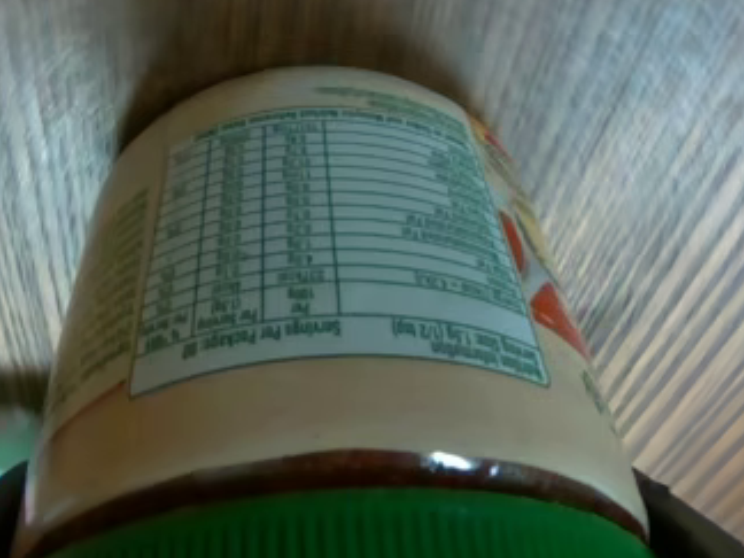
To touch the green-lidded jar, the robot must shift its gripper 0.0 cm right, 2.9 cm up and 2.6 cm back.
